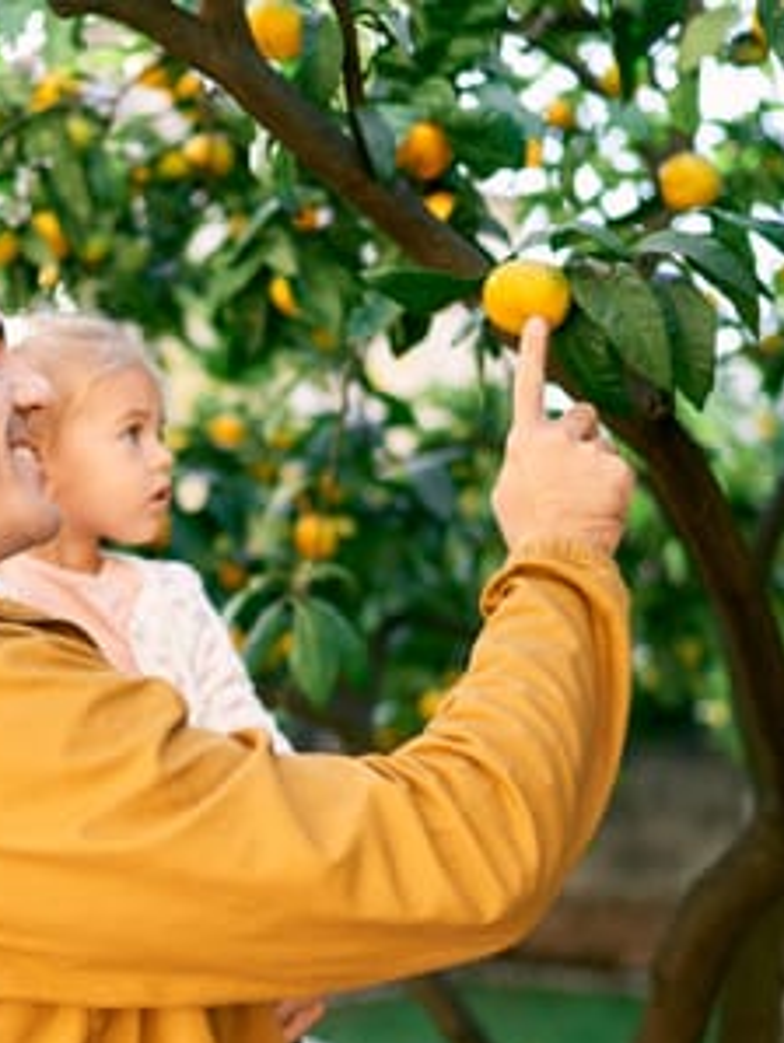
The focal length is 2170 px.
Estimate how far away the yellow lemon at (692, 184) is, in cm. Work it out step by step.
Endpoints: (657, 181), (721, 181)
Real span ≈ 7.6 cm
Span in the image = 721 - 657 = 64 px
Depth = focal length × real span / span in the image = 2170 × 7.6 / 64 = 257.7 cm
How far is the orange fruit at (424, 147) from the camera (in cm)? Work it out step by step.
Endpoints: (424, 120), (424, 182)
Real span ≈ 6.7 cm
Span in the image = 182 - 120 = 62 px
Depth = focal length × real span / span in the image = 2170 × 6.7 / 62 = 234.5 cm
